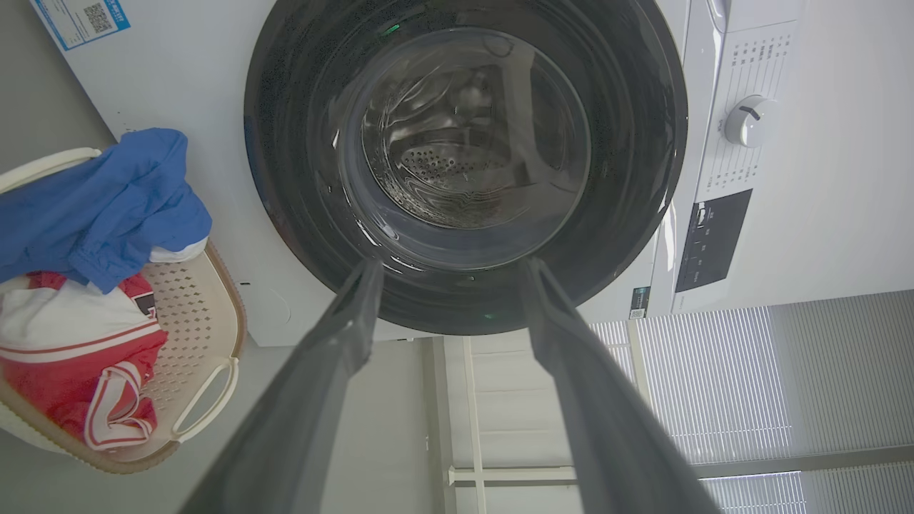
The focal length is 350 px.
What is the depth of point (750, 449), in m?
1.631
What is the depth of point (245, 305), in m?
0.620
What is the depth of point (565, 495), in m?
1.599
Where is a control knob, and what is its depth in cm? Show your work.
Location: (746, 121)
Opposite edges: (744, 145), (758, 95)
Size in the image = √((758 − 744)² + (145 − 95)²) = 52 px
Real size ≈ 5.6 cm
Depth = focal length × real size ÷ size in the image = 350 × 5.6 ÷ 52 = 37.7 cm
